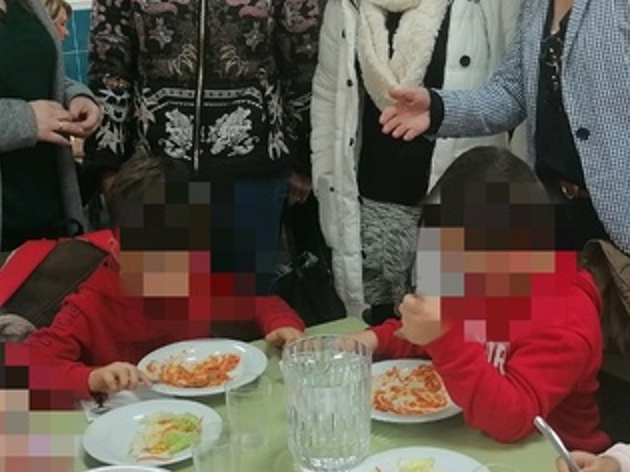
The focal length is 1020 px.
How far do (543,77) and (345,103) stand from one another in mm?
565

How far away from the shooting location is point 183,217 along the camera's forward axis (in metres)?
2.04

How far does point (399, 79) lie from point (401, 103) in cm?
19

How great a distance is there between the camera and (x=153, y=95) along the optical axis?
250cm

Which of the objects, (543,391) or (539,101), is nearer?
(543,391)

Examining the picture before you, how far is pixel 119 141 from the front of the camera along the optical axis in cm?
261

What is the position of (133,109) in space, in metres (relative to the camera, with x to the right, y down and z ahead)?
(-0.46, -0.32, 2.60)

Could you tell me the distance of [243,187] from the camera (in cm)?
251

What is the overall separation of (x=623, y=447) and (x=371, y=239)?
105 centimetres

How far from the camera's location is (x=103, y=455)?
1673 millimetres

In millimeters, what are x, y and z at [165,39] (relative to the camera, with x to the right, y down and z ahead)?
(-355, -468, 2453)

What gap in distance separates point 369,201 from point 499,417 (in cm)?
98

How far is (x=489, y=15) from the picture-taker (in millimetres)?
2356

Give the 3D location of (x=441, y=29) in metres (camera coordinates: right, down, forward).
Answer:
(0.29, -0.48, 2.35)

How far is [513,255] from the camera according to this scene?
1.78 m

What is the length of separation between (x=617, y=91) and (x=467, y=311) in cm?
53

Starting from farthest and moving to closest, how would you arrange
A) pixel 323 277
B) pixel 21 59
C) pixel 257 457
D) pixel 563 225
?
pixel 323 277 → pixel 21 59 → pixel 563 225 → pixel 257 457

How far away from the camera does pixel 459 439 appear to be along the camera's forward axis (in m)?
1.70

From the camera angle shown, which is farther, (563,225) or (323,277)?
(323,277)

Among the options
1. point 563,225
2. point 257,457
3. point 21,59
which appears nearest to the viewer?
point 257,457

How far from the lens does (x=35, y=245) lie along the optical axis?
7.03 feet

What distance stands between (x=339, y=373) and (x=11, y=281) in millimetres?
792

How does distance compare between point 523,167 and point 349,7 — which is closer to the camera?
point 523,167
